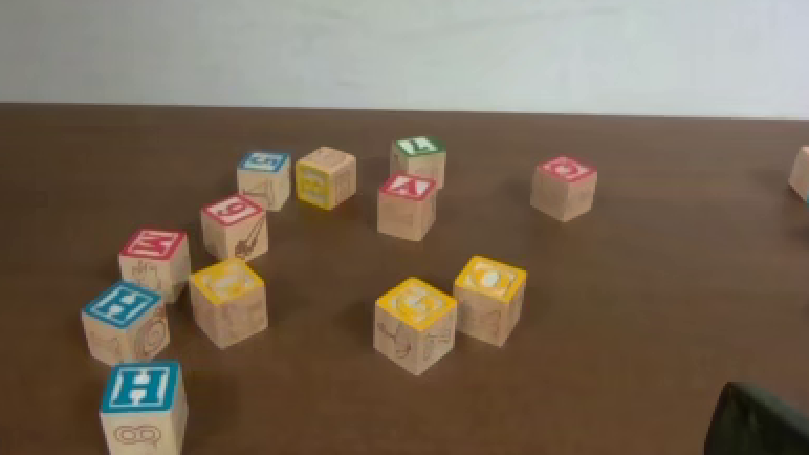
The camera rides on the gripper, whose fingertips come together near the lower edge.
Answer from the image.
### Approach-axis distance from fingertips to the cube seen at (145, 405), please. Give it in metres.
0.142

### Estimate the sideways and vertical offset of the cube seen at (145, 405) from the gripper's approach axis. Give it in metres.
left 0.076 / down 0.128

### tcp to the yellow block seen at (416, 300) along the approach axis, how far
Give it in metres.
0.210

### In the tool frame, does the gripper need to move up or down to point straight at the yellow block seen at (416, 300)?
down

